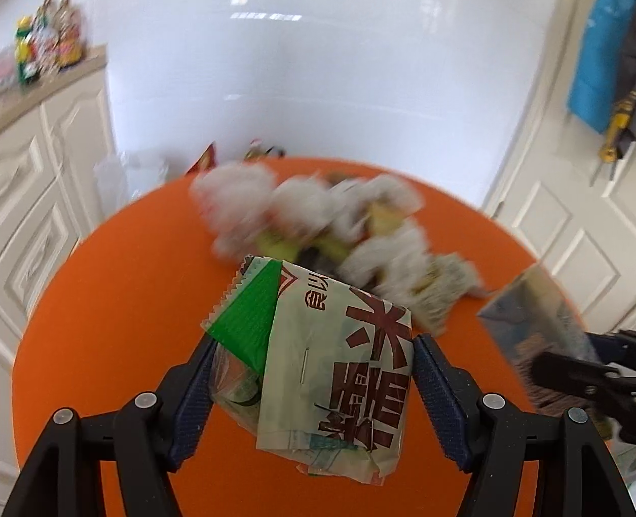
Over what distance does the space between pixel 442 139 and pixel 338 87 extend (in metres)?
0.431

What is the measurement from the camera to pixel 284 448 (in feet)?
0.275

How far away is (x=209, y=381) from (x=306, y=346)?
1.33 inches

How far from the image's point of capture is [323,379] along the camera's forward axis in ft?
0.318

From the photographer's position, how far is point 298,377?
0.094m

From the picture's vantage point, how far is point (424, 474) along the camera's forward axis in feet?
0.553

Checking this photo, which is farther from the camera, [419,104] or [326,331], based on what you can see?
[419,104]

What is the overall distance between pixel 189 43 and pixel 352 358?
103.3 centimetres

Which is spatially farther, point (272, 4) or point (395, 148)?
point (395, 148)

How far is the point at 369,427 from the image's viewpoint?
0.096 metres

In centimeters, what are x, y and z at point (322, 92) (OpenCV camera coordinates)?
(1.5, -53.1, 91.4)

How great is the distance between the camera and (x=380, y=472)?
9.1cm

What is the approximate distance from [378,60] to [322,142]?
351mm

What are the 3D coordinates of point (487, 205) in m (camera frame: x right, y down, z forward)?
(0.769, -0.234, 1.273)

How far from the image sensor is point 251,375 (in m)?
0.093

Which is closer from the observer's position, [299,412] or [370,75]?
[299,412]

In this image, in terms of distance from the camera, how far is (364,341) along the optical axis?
0.108 m

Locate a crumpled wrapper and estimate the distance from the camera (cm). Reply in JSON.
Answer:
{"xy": [337, 359], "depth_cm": 10.2}
